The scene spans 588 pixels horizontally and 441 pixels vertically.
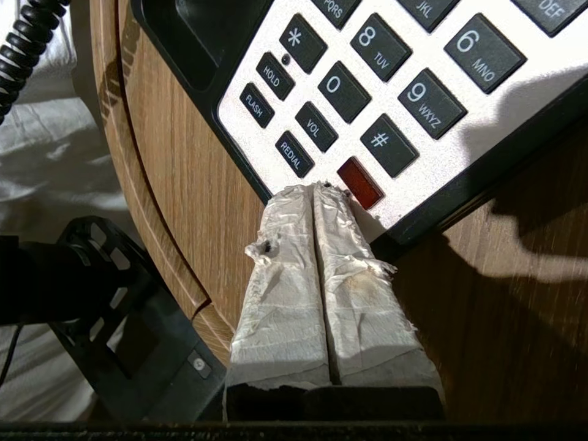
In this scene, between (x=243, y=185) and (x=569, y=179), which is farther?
(x=243, y=185)

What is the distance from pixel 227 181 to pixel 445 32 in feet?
0.41

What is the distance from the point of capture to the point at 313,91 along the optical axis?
4.61 inches

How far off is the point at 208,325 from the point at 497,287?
0.14m

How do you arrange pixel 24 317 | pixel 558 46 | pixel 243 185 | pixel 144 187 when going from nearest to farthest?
pixel 558 46 → pixel 243 185 → pixel 144 187 → pixel 24 317

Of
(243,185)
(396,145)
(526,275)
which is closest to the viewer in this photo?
(396,145)

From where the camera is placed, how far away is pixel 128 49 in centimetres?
23.2

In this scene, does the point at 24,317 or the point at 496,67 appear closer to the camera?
the point at 496,67

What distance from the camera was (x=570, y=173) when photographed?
119mm

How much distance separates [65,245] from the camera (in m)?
0.43

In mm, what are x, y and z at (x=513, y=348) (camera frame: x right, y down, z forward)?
(77, 45, 140)

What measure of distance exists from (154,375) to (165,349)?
0.03m

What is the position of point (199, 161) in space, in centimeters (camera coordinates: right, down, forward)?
(-5.0, -3.1, 20.5)

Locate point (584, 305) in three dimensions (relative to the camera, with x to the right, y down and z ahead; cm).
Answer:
(8.9, 2.6, 12.4)

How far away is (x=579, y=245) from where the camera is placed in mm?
121

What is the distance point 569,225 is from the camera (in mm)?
121

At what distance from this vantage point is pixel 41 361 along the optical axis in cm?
67.3

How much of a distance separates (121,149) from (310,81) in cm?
16.8

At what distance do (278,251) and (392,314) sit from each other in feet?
0.10

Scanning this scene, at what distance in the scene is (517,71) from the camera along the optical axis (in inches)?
3.34

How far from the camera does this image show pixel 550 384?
13.5 centimetres

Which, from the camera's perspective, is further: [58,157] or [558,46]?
[58,157]

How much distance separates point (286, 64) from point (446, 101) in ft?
0.17
